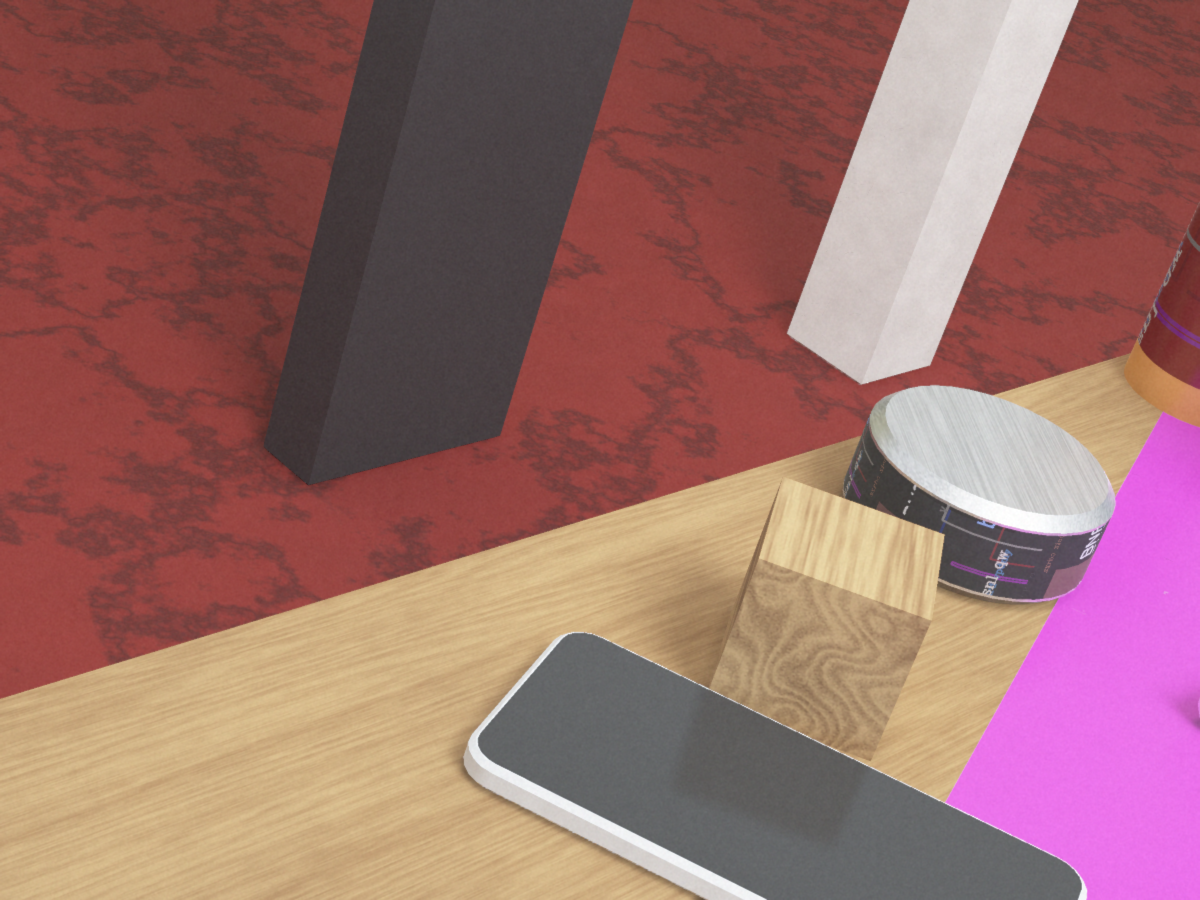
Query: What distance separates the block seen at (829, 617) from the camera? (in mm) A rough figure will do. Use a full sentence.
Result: In camera coordinates, the block seen at (829, 617) has a depth of 622 mm.
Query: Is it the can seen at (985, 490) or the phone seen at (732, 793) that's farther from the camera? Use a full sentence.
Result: Of the can seen at (985, 490) and the phone seen at (732, 793), the more distant from the viewpoint is the can.
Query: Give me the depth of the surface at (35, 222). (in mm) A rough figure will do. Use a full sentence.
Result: The scene depth at the surface at (35, 222) is 2272 mm.
